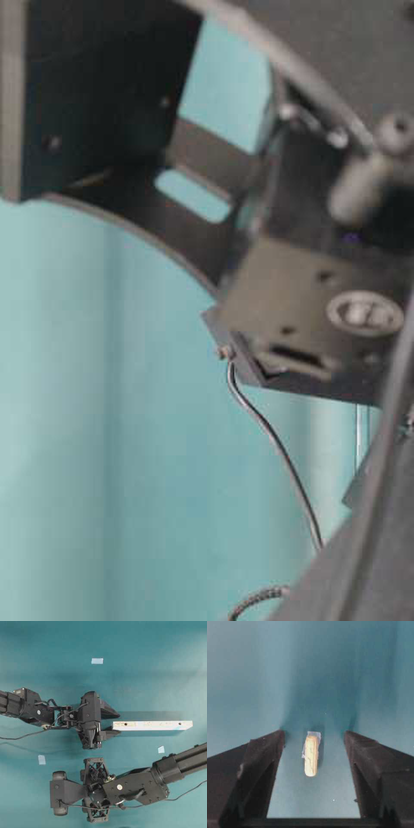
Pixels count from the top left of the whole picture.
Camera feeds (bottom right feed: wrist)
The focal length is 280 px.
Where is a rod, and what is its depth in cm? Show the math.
Pixel: (311, 755)
Edges: (308, 776), (313, 731)
Apparent size = √((313 − 308)² + (776 − 731)²) = 45 px
Real size ≈ 3.0 cm
Depth = focal length × real size ÷ apparent size = 280 × 3.0 ÷ 45 = 18.7 cm
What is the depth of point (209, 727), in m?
0.187
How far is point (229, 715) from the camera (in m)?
0.184
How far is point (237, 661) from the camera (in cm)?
17.5
